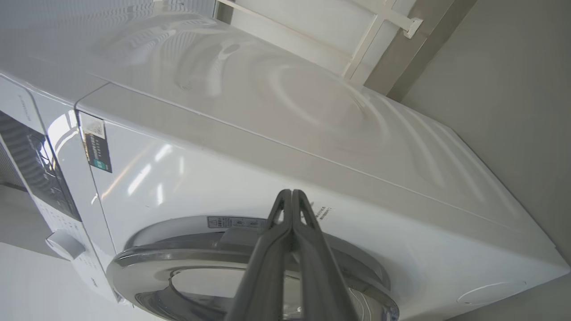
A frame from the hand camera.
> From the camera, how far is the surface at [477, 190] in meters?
0.351 meters.
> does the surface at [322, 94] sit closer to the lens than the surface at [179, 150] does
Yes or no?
No.
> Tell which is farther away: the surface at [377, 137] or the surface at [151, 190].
The surface at [377, 137].
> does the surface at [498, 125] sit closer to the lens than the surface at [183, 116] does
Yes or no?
No.
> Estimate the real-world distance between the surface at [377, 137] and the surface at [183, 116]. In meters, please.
0.281 meters.
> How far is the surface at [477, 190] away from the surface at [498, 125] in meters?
0.330 meters.
